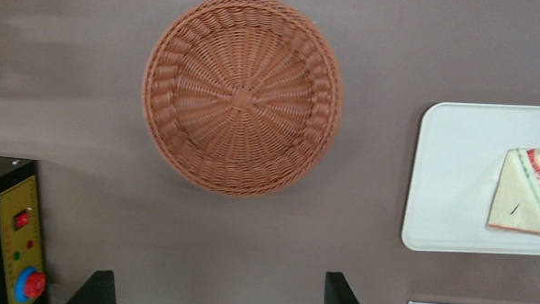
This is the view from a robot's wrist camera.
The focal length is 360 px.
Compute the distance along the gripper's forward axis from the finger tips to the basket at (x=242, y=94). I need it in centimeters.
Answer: 41.7 centimeters
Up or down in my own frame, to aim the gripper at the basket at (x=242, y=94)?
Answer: up
